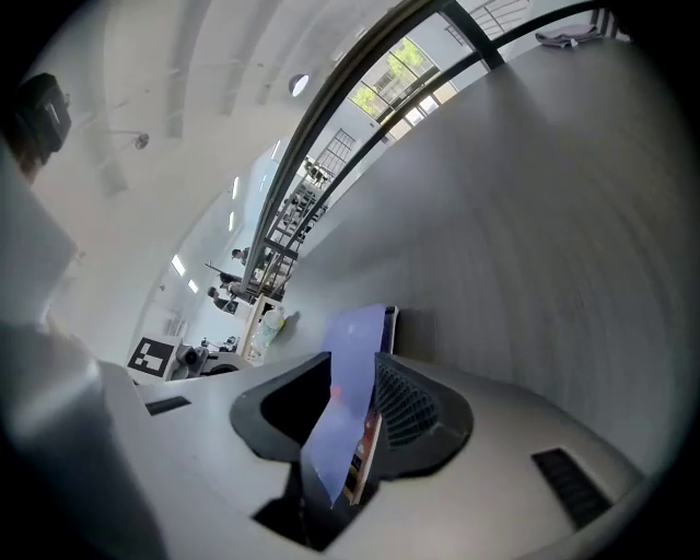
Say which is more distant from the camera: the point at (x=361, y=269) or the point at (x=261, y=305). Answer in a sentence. That would be the point at (x=261, y=305).
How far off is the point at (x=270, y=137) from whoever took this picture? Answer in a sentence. The camera is 341.5 centimeters from the point at (x=270, y=137).
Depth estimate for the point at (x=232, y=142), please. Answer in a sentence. I'd say 258.3 centimeters.
